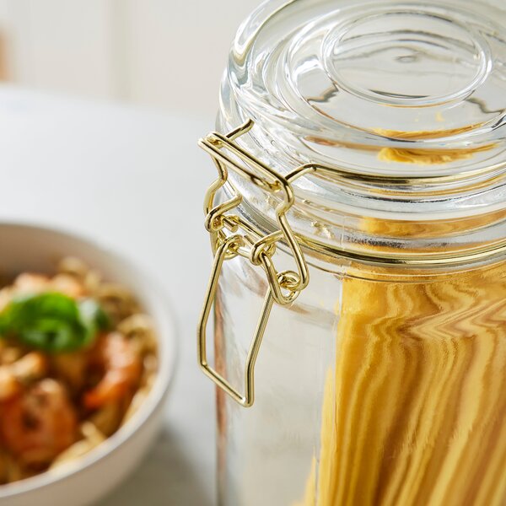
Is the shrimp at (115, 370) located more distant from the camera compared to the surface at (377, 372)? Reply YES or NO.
YES.

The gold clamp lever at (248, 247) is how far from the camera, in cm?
The camera sees the gold clamp lever at (248, 247) at a depth of 37.8cm.

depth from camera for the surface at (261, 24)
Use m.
The depth of the surface at (261, 24) is 0.393m.

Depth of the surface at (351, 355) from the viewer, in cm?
Measured from the camera, the surface at (351, 355) is 37.8cm away.

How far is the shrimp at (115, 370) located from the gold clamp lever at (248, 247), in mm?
The straight-line distance between the shrimp at (115, 370) and the gold clamp lever at (248, 247) is 198mm.

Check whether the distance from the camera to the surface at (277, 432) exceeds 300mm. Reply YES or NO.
YES.

